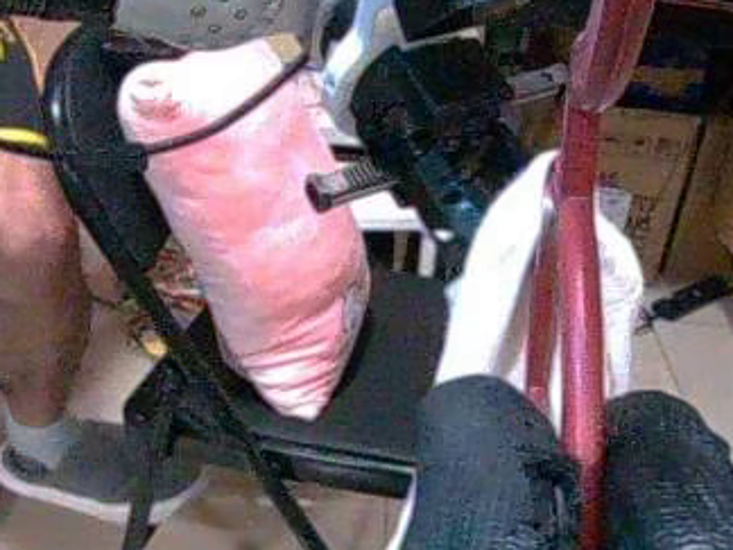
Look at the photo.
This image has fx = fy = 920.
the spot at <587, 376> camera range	3.6 inches
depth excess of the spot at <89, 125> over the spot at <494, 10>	20.8 inches
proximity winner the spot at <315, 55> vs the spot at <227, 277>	the spot at <315, 55>
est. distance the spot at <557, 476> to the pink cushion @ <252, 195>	31.4 inches
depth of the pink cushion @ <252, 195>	33.7 inches
